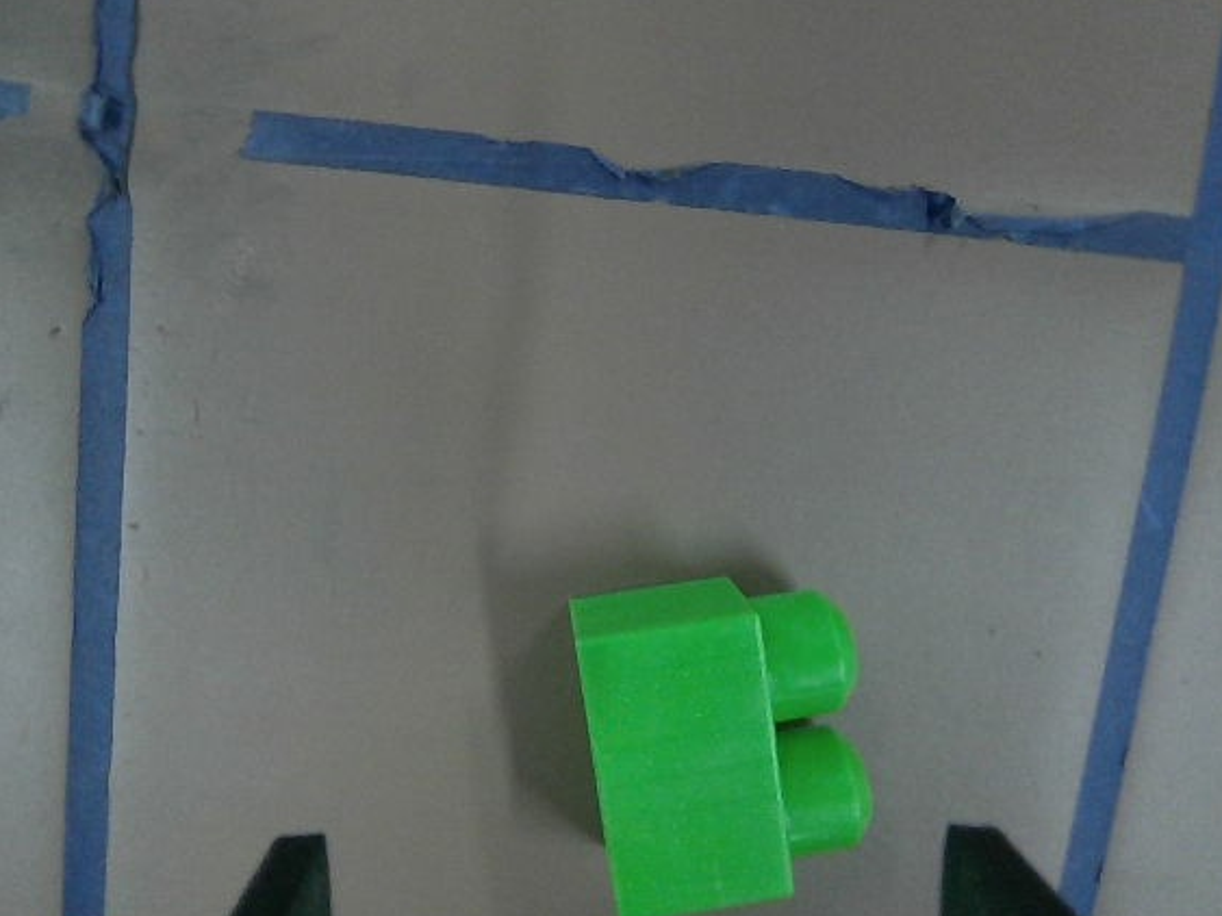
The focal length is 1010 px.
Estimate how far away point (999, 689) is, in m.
0.237
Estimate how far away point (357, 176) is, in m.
0.214
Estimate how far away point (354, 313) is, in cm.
21.9
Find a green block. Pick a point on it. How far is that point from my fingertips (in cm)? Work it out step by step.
Where the fingertips would meet: at (629, 854), depth ≈ 16.0 cm
Green block: at (693, 669), depth ≈ 20.1 cm
Forward = object depth - fingertip depth = 20.1 - 16.0 = 4.1 cm
Right of the fingertips ≈ 1.6 cm
Down from the fingertips ≈ -2.2 cm
Total distance = sqrt(forward^2 + right^2 + down^2) = sqrt(4.1^2 + 1.6^2 + (-2.2)^2) = 4.9 cm
